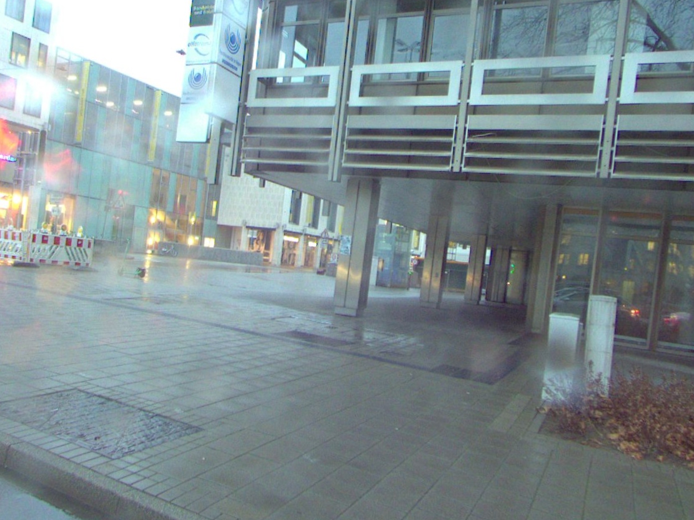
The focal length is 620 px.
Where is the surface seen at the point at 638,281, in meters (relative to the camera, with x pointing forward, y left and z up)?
(14.75, -6.49, -0.48)

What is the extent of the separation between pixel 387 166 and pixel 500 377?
5023mm

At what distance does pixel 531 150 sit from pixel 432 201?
191 inches

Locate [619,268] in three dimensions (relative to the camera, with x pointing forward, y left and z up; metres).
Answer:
(14.92, -6.15, -0.19)

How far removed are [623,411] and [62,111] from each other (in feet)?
194

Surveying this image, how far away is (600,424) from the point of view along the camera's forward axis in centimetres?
683

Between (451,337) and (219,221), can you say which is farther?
(219,221)

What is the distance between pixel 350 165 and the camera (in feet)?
42.2

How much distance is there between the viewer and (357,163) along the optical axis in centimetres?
1281

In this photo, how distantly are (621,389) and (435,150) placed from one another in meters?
7.35

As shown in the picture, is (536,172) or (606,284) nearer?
(536,172)

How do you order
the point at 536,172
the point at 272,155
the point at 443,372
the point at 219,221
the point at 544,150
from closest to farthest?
the point at 443,372, the point at 536,172, the point at 544,150, the point at 272,155, the point at 219,221

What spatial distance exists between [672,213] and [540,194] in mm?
3012

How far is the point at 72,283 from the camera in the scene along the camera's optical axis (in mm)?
19273

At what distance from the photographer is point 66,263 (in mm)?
19058

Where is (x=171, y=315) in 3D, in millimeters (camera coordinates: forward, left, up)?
(10972, 3217, -975)

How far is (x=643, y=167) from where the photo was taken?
11.9 meters

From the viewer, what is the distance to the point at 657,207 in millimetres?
14577

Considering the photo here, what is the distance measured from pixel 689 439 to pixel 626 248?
9476 mm

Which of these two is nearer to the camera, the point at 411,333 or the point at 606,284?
the point at 411,333

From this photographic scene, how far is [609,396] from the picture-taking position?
6.99 m

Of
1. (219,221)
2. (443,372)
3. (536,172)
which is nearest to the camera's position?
(443,372)

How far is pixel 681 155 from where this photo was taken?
11.7 m
